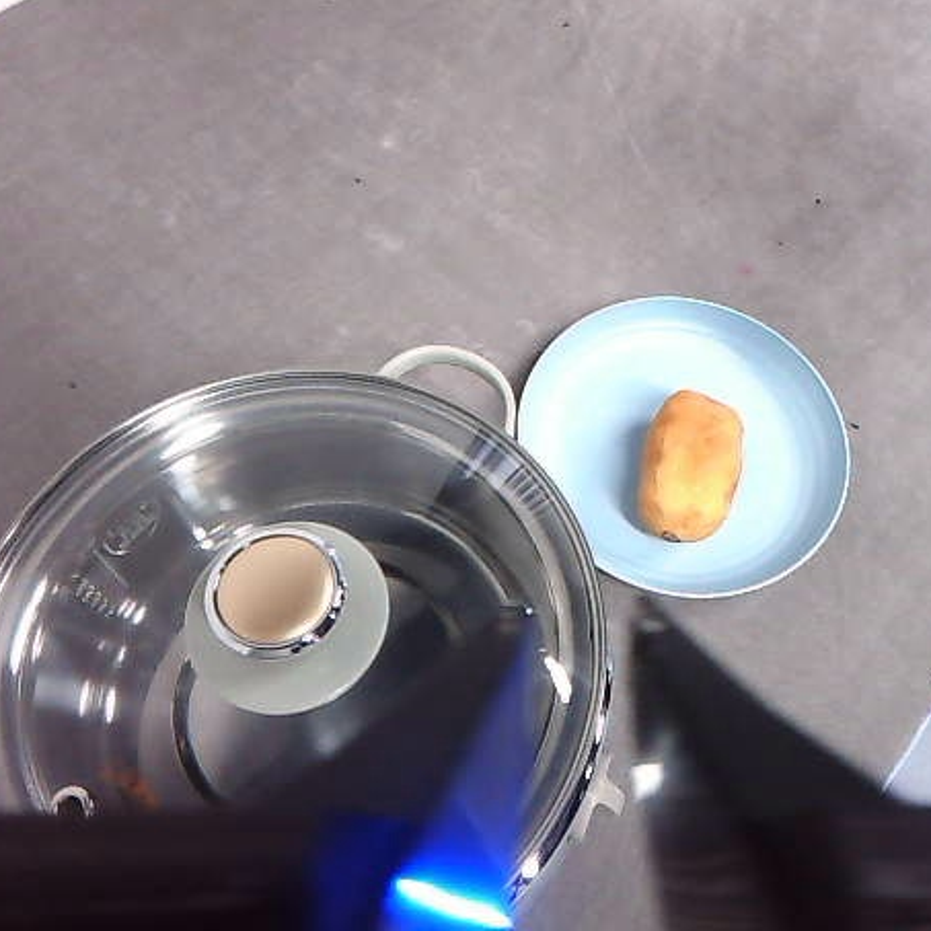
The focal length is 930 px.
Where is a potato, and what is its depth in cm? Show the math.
Position in the image: (689, 465)
Edges: (676, 541), (705, 396)
Apparent span = √((705 − 676)² + (541 − 396)²) = 148 px
Actual span ≈ 8.5 cm
Distance = focal length × actual span ÷ apparent span = 930 × 8.5 ÷ 148 = 53.4 cm
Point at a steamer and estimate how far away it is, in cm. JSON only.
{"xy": [276, 644], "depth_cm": 31.3}
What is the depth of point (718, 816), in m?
0.079
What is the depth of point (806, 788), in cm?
8.1
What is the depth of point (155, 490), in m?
0.398
